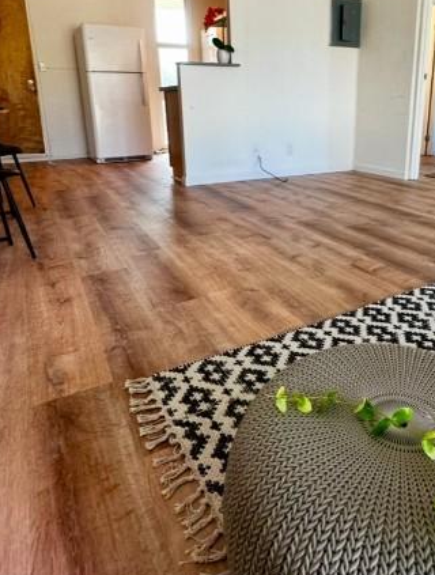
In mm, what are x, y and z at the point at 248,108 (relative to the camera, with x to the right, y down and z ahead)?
(280, -1614, 3566)

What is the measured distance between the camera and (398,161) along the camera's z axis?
3581 mm

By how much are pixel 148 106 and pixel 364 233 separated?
4153 millimetres

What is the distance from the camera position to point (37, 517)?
88 cm

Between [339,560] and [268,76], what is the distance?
374 centimetres

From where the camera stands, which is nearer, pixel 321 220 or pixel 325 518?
pixel 325 518

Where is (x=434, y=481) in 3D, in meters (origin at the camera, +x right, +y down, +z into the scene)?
(0.25, 0.22, 0.49)

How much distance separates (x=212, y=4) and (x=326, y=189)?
3.77 m

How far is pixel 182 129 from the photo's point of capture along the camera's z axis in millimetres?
3451

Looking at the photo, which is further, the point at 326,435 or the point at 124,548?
the point at 124,548

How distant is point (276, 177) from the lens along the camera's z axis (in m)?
3.88

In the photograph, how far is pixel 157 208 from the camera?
2972 millimetres

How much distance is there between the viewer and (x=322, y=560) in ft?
1.56

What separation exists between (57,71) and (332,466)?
581 cm

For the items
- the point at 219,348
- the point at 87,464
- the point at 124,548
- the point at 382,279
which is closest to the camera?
the point at 124,548

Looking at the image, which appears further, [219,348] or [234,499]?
[219,348]

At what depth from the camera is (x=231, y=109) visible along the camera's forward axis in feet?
11.6

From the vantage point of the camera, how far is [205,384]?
3.82 ft

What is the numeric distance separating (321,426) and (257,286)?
1130mm

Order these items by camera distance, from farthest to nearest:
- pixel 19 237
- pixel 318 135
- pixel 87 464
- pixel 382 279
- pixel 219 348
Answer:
1. pixel 318 135
2. pixel 19 237
3. pixel 382 279
4. pixel 219 348
5. pixel 87 464

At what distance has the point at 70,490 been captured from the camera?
3.04 feet

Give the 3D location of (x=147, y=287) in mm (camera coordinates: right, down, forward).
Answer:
(-264, -18, 1759)

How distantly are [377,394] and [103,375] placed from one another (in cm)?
82
